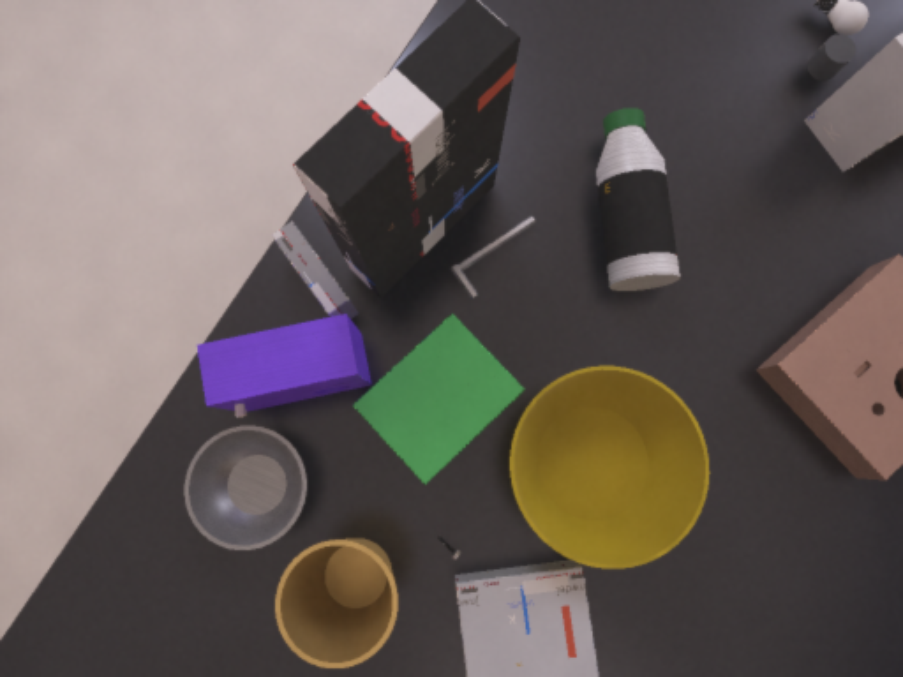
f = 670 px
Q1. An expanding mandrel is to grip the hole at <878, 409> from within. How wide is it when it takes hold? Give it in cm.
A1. 0.9 centimeters

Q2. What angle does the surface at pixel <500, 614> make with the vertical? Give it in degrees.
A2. 90°

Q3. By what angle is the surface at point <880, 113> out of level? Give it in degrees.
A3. 90°

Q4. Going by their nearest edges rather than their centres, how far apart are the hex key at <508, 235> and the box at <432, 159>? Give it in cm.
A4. 2.2 centimeters

